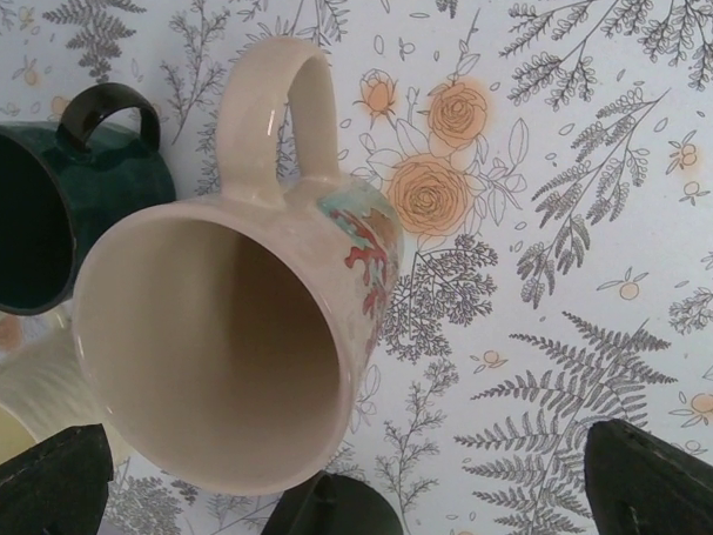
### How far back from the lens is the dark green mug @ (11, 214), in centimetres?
25.9cm

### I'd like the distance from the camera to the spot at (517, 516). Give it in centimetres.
29.7cm

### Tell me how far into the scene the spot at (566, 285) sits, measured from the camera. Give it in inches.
9.9in

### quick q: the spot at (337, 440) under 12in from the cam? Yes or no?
yes

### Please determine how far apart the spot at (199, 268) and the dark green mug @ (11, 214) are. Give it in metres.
0.144m

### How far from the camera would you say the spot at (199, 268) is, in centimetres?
19.0cm

